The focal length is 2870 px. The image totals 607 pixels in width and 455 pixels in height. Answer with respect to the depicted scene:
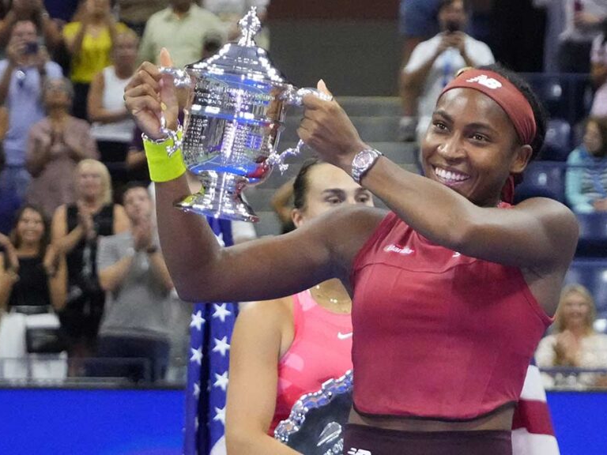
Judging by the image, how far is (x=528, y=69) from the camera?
1931 centimetres

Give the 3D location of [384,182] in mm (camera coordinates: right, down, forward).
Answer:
(121, -67, 4300)

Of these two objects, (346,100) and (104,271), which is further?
(346,100)

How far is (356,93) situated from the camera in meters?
22.1

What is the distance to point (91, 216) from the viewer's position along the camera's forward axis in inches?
516

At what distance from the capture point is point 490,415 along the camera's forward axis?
462cm

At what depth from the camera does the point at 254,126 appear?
4.56 m

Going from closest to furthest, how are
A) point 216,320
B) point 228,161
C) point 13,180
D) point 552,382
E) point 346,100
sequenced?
point 228,161, point 216,320, point 552,382, point 13,180, point 346,100

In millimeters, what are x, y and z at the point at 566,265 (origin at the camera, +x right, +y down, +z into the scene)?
(446, 65, 4862)

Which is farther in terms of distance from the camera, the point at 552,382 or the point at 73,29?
the point at 73,29

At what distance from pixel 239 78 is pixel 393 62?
17.9m

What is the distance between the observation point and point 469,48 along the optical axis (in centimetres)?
1540

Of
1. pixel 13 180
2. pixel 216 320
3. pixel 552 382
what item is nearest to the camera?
pixel 216 320

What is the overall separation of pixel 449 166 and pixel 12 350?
7.87 m

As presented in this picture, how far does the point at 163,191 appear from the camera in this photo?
487 centimetres

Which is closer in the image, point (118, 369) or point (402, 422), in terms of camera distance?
point (402, 422)

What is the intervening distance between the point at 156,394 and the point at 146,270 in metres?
1.48

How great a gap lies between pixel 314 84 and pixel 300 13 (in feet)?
2.80

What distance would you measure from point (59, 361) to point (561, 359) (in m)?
2.18

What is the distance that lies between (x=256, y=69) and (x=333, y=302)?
185 centimetres

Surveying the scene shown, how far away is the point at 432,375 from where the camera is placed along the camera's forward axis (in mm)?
4566

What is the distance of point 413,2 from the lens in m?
16.3

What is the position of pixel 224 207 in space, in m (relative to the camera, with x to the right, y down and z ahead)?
(-0.13, -0.03, 4.59)
